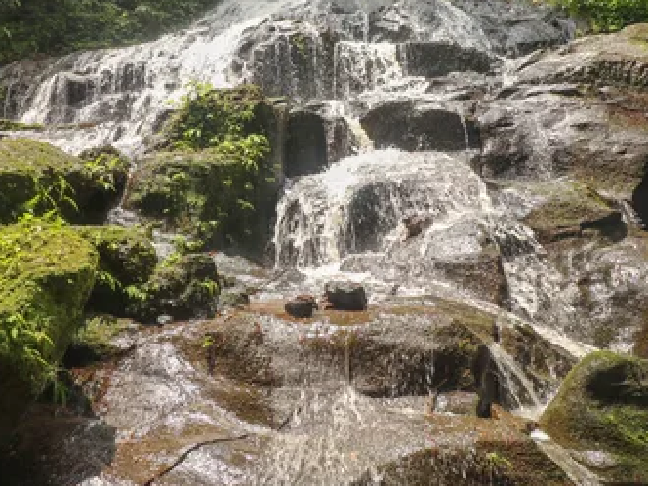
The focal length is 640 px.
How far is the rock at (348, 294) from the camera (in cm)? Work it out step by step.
Edges: (323, 296), (367, 296)
Actual span ≈ 34.8 cm
Span in pixels = 367 − 323 = 44 px
Depth = focal length × actual span / span in pixels = 640 × 34.8 / 44 = 506.2 cm
